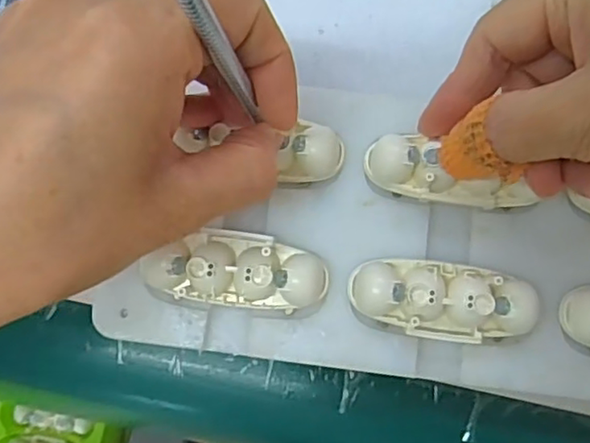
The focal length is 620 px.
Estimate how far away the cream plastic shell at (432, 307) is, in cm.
21.2
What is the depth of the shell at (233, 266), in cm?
21.5
